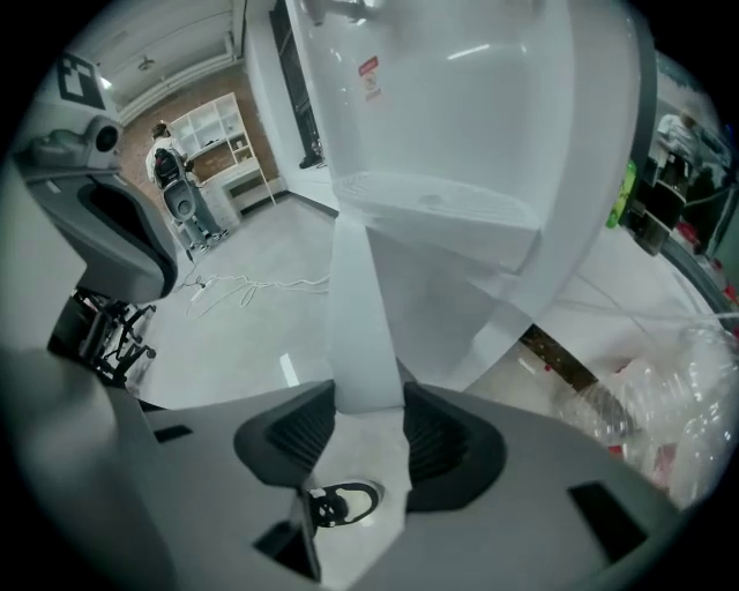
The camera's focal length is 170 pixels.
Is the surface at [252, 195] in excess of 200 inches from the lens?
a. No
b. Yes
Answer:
a.
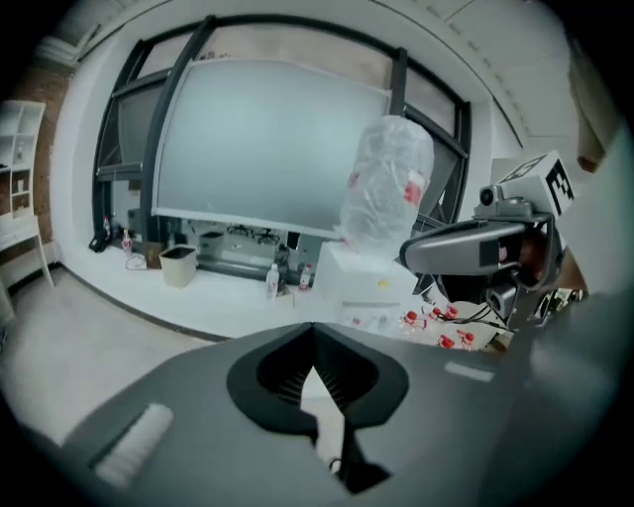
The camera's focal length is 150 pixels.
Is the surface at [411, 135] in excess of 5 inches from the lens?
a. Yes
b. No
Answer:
a.
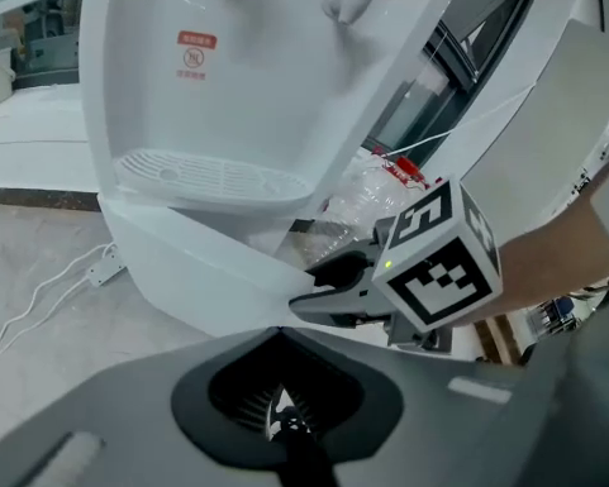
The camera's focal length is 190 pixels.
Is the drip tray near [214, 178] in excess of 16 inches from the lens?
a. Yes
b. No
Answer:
b.
